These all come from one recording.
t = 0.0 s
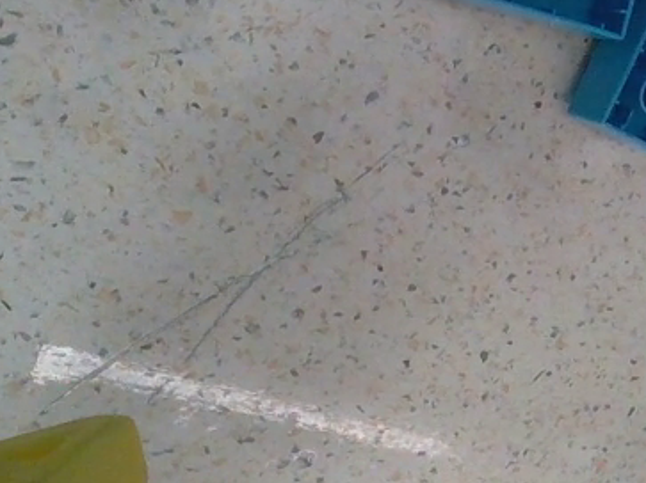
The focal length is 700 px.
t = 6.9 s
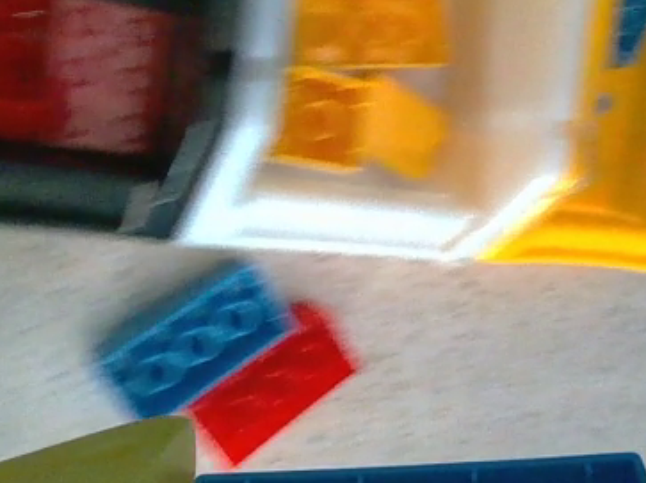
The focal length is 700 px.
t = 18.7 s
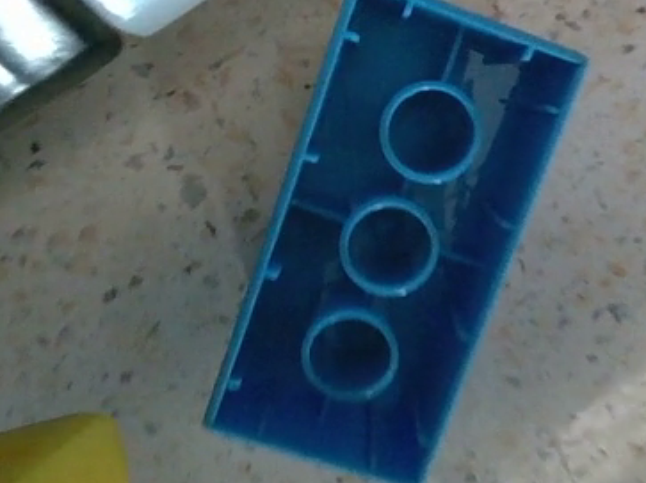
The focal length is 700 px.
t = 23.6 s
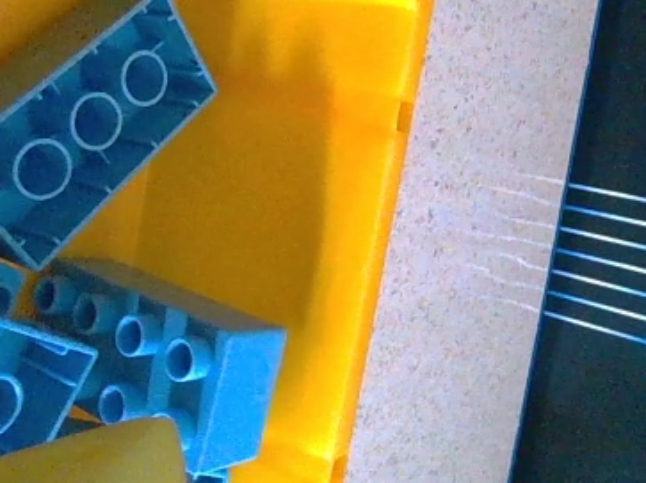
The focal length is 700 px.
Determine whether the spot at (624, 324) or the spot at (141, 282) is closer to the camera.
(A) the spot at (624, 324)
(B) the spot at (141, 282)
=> (B) the spot at (141, 282)
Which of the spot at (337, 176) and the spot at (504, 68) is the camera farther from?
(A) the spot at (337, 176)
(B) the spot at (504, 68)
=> (B) the spot at (504, 68)
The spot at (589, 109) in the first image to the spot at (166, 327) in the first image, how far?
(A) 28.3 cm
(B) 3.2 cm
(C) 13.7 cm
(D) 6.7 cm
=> (C) 13.7 cm
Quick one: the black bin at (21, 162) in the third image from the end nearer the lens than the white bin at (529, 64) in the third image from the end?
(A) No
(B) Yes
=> (B) Yes
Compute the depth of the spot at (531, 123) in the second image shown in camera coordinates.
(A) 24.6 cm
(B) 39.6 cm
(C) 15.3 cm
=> (A) 24.6 cm
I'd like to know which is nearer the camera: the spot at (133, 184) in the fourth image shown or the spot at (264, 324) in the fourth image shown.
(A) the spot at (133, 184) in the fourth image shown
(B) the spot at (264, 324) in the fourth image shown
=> (B) the spot at (264, 324) in the fourth image shown
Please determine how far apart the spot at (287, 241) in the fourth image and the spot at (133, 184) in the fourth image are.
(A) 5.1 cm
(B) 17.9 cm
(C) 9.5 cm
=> (A) 5.1 cm
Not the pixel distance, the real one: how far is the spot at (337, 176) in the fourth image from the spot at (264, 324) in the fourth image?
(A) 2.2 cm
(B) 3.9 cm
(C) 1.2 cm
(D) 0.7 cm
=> (B) 3.9 cm
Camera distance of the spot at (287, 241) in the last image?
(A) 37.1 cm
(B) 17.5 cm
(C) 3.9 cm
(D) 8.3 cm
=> (B) 17.5 cm
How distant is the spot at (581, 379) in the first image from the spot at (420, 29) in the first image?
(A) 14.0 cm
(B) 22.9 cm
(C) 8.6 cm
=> (A) 14.0 cm
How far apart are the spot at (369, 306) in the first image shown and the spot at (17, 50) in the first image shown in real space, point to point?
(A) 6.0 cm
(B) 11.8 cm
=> (B) 11.8 cm
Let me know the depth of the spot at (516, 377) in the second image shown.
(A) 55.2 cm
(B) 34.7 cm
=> (B) 34.7 cm
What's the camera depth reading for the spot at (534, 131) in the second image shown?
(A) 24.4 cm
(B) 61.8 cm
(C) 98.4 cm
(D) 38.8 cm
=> (A) 24.4 cm
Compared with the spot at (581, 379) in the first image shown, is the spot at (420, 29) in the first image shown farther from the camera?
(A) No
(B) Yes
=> (A) No
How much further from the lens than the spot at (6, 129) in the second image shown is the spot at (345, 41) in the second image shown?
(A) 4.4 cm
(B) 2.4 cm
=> (A) 4.4 cm
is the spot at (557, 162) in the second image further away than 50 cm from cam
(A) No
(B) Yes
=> (A) No
